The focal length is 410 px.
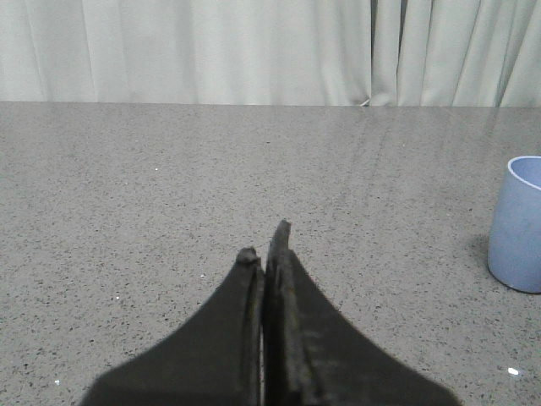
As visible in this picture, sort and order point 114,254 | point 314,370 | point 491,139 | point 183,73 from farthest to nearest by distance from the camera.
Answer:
point 183,73 > point 491,139 > point 114,254 > point 314,370

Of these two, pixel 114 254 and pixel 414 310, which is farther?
pixel 114 254

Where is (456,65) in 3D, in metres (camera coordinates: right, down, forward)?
(0.363, -0.232, 0.817)

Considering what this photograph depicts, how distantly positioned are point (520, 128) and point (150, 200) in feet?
2.168

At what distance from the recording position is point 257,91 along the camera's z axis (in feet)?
2.636

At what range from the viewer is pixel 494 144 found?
68.5cm

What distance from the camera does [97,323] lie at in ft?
1.058

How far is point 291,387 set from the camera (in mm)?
62

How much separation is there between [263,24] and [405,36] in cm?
26.8

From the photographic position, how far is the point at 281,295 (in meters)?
0.089

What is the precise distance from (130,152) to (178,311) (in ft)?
1.055

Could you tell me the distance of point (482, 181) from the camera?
1.847 ft

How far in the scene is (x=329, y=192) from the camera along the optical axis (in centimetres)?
51.8

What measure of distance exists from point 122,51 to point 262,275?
718 mm

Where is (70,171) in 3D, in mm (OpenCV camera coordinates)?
(-258, -17, 536)

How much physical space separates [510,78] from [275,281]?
0.925 m

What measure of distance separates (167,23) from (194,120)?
6.80 inches

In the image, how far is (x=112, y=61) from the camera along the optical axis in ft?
2.419

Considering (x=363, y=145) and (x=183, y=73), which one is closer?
(x=363, y=145)

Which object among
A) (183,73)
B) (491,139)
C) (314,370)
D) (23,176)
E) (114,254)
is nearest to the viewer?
(314,370)

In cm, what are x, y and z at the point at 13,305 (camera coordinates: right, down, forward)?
(-20.6, 9.7, 33.4)

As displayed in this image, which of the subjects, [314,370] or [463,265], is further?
[463,265]

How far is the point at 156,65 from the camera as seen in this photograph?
750mm
